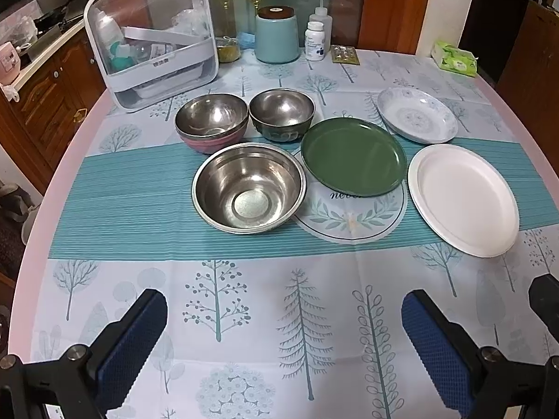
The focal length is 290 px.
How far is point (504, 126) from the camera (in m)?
0.534
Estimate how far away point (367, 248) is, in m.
0.368
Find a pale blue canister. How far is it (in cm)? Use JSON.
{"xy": [278, 35], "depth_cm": 57.4}
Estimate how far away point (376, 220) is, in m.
0.392
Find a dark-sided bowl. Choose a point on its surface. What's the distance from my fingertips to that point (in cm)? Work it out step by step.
Where the fingertips would meet: at (281, 286), depth ≈ 13.1 cm
Dark-sided bowl: at (282, 116), depth ≈ 47.7 cm
Ahead = object depth - fingertip depth = 47.7 - 13.1 = 34.6 cm
Right of the fingertips ≈ 0.1 cm
Down from the fingertips ≈ -20.1 cm
Straight-line distance = √(ahead² + right² + down²) = √(34.6² + 0.1² + (-20.1)²) = 40.0 cm
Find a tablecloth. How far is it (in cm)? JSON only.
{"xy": [135, 213], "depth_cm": 40.1}
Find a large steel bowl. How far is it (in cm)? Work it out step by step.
Pixel: (249, 188)
Edge pixels: (191, 188), (306, 188)
Span in pixels = 306 - 191 = 115 px
True span ≈ 15.1 cm
Distance from the camera = focal length × true span / span in pixels = 290 × 15.1 / 115 = 38.1 cm
